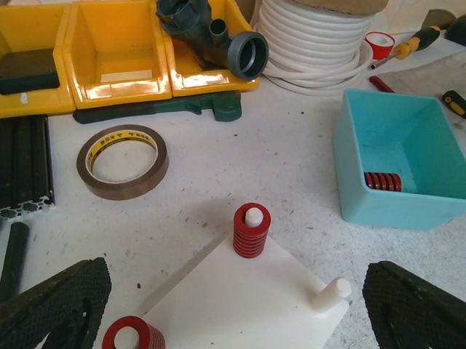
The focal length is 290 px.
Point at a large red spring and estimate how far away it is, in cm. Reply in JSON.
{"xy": [251, 225], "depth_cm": 22.5}
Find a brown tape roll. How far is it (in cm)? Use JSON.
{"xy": [121, 190], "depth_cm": 29.5}
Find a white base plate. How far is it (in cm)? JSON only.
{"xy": [235, 302], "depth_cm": 24.6}
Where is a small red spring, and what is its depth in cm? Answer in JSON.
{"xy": [377, 181], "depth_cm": 29.8}
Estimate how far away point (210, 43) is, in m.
0.378
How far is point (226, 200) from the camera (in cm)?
31.4
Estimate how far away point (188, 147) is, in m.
0.357
